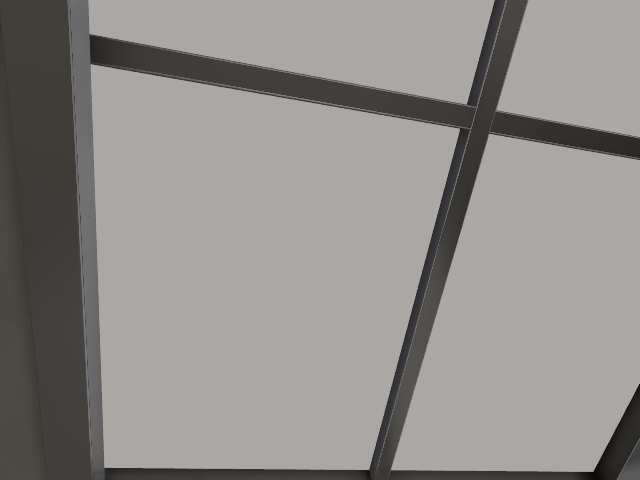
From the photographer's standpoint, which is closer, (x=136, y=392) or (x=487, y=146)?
(x=487, y=146)

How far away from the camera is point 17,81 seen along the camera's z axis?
0.349m

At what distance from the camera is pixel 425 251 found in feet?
1.880

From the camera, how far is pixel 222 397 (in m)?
0.618

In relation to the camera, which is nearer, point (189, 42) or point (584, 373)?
point (189, 42)

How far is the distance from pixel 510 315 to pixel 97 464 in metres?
0.691

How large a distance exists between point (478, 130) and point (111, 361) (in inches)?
25.27

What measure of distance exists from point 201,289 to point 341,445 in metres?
0.406

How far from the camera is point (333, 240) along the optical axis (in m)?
0.548

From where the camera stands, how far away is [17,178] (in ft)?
1.238

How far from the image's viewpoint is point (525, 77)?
503 mm

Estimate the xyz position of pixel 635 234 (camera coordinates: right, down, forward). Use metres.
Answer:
(0.528, -0.009, 0.609)

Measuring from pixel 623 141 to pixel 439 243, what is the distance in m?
0.296

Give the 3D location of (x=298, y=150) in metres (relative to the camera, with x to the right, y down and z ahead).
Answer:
(-0.029, -0.123, 0.499)

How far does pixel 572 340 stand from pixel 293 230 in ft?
1.827

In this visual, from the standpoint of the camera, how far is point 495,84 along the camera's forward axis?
47.2 centimetres

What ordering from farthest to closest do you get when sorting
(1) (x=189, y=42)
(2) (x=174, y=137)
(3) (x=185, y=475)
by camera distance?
1. (3) (x=185, y=475)
2. (2) (x=174, y=137)
3. (1) (x=189, y=42)

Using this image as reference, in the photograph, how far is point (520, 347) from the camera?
66.0 cm

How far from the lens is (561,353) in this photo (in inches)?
26.62

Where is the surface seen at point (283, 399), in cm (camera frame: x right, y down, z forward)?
(-6.4, 27.8, 63.5)

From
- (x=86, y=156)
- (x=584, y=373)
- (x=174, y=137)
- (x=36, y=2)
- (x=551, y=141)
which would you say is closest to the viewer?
(x=36, y=2)

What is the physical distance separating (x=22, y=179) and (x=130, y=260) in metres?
0.175

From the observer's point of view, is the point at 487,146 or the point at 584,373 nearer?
the point at 487,146
